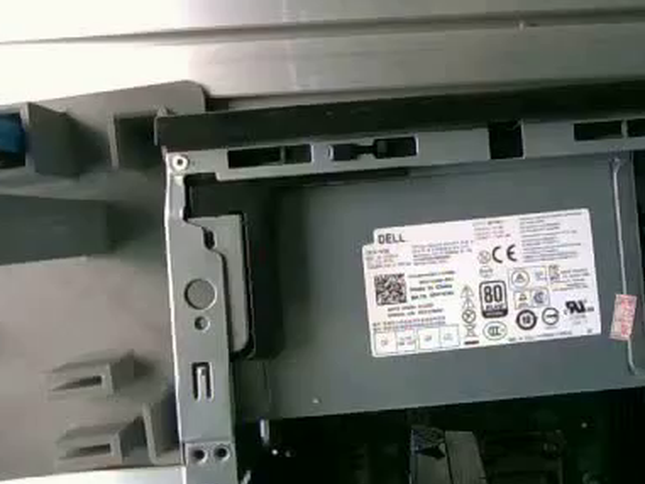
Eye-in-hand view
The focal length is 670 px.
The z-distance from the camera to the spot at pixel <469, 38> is 37.0 cm.
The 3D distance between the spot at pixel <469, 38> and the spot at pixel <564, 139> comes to 18.4 cm.
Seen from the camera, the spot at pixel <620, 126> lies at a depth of 20.5 cm.
